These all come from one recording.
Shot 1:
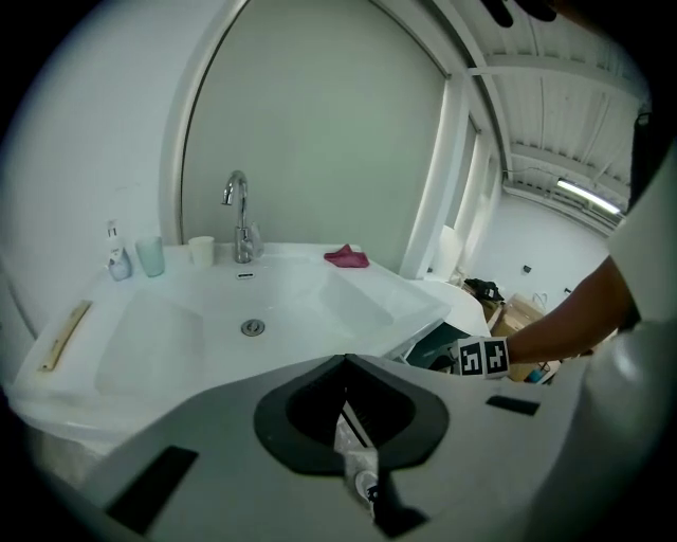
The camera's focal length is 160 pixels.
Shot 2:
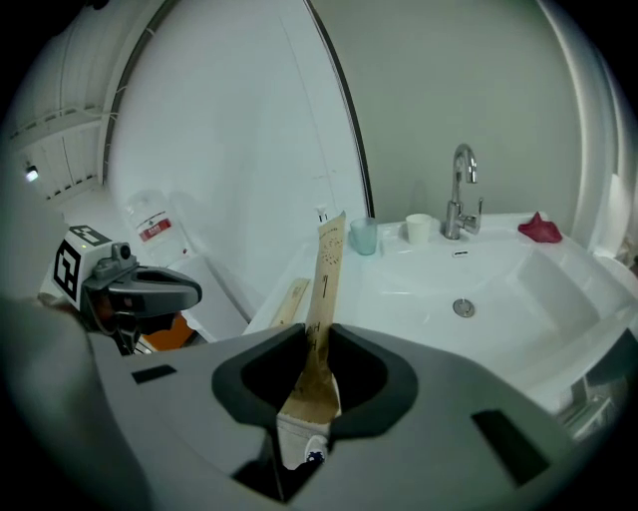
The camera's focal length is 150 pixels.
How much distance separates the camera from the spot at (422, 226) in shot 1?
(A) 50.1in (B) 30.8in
A
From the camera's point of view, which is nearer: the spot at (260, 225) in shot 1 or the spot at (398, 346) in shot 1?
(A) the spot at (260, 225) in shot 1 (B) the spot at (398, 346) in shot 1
B
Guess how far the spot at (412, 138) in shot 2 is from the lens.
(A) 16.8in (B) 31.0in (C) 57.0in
A
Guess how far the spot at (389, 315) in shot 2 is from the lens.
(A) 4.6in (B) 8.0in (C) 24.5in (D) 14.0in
D
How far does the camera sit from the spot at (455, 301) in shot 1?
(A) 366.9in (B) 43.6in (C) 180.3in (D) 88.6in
B
